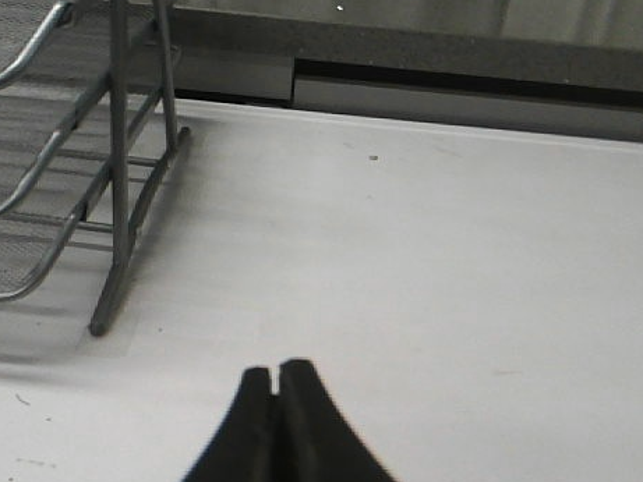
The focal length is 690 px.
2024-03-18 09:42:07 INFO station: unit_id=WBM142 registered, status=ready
What's the 3D distance the spot at (403,413) to the rack seen at (116,120)? I need it in centimeters. No need to be exact. Tell me briefly. Approximately 24 centimetres.
The spot at (566,319) is less than 30 centimetres from camera, true? Reply YES or NO. NO
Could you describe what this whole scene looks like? A mostly bare white surface with a few small marks fills the view, and part of a grey metal wire rack stands on the left. A grey ledge runs along the back, and the dark, blurry tips of a gripper poke in at the bottom.
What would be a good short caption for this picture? Gripper facing a nearly empty white tabletop
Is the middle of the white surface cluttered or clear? Clear, apart from small marks
depth of the spot at (490,181) relative to the spot at (403,413), how much more
I need it in centimeters. No need to be exact. Tell me briefly. 23 centimetres more distance.
Check: the rack seen at (116,120) nearer than 60 centimetres to camera? Reply YES or NO. YES
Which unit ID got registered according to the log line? WBM142
